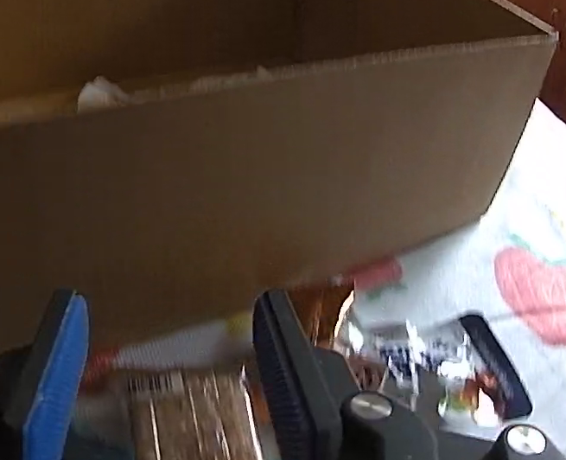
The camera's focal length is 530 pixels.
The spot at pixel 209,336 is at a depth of 9 inches.
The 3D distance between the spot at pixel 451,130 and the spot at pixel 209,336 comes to 5 inches.
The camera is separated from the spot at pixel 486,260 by 11 inches.
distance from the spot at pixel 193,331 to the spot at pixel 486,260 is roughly 7 inches
